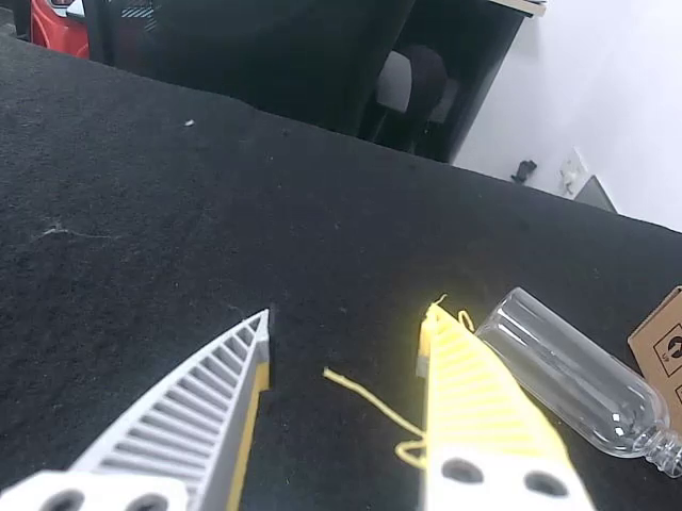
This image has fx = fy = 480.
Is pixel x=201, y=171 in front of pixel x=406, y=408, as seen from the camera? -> no
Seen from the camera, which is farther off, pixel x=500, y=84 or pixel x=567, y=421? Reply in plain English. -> In terms of distance to the camera, between pixel x=500, y=84 and pixel x=567, y=421 the larger belongs to pixel x=500, y=84.
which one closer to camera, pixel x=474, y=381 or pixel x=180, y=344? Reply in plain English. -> In this photo, of pixel x=474, y=381 and pixel x=180, y=344, the one closer to the camera is pixel x=474, y=381.
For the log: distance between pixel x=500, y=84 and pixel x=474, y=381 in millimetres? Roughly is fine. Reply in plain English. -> The distance separating pixel x=500, y=84 and pixel x=474, y=381 is roughly 1926 millimeters.
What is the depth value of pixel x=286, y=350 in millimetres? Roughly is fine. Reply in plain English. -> Pixel x=286, y=350 lies at roughly 247 millimeters from the camera.
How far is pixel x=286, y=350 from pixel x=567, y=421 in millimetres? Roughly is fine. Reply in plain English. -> In the real scene, pixel x=286, y=350 and pixel x=567, y=421 are separated by 148 millimeters, point to point.
